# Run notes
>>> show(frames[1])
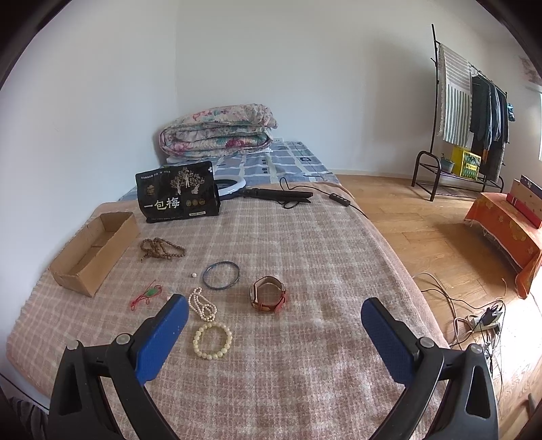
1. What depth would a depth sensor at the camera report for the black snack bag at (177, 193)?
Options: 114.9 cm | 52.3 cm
52.3 cm
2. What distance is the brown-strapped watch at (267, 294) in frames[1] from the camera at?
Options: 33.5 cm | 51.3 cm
33.5 cm
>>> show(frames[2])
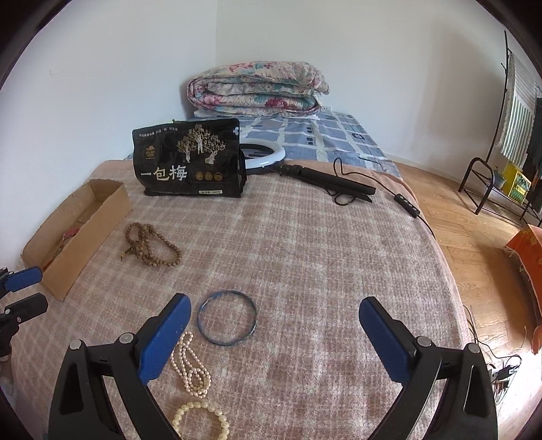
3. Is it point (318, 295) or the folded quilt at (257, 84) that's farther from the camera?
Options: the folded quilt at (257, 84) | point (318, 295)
the folded quilt at (257, 84)
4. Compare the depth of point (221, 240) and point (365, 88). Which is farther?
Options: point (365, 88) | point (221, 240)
point (365, 88)
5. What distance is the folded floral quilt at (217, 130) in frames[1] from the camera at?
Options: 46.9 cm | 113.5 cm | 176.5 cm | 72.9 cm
113.5 cm
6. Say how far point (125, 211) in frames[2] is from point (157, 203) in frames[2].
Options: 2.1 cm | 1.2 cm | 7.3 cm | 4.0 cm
7.3 cm
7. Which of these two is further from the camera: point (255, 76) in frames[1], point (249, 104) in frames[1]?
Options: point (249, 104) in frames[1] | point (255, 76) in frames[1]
point (255, 76) in frames[1]
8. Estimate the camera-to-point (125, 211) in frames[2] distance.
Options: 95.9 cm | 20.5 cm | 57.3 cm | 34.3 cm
34.3 cm
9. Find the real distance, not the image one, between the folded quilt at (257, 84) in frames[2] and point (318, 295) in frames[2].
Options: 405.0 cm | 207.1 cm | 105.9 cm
105.9 cm
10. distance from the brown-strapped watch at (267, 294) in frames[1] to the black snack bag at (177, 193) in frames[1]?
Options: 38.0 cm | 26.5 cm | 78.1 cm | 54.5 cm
38.0 cm
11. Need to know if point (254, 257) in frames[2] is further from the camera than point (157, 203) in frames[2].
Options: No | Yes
No
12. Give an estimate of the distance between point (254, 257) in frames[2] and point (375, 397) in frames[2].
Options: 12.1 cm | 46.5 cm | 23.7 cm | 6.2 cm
23.7 cm
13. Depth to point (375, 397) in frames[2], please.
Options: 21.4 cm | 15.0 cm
15.0 cm
